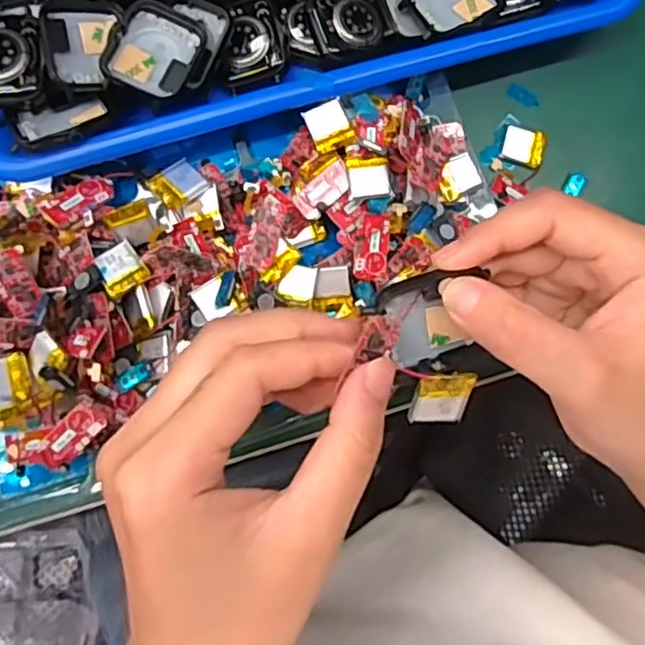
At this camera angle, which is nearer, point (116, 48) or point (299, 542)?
point (299, 542)

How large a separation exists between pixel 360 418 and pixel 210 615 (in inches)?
2.56

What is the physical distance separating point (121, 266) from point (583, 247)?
184 mm

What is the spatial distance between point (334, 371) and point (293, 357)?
1.5cm

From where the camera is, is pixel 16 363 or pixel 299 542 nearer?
pixel 299 542

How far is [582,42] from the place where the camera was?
1.041 ft

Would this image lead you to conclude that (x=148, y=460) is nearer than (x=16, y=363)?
Yes

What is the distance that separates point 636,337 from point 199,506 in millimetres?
145

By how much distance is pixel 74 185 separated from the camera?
28.6 cm

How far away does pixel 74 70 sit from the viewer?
0.878ft

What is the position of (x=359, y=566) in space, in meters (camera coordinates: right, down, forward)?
(0.020, 0.114, 0.366)

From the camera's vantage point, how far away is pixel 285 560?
206 millimetres

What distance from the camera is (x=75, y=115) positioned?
0.282m

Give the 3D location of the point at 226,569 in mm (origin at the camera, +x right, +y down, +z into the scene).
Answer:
(-26, 64, 203)

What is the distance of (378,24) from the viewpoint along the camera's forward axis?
28.5 centimetres

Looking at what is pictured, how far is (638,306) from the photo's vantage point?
0.219m

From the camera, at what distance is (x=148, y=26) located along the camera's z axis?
272 millimetres

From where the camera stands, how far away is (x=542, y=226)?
0.214 m

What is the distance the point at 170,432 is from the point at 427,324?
93 millimetres

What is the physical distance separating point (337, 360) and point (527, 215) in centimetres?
7.9

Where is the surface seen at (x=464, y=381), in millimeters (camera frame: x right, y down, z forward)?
(49, 17, 233)
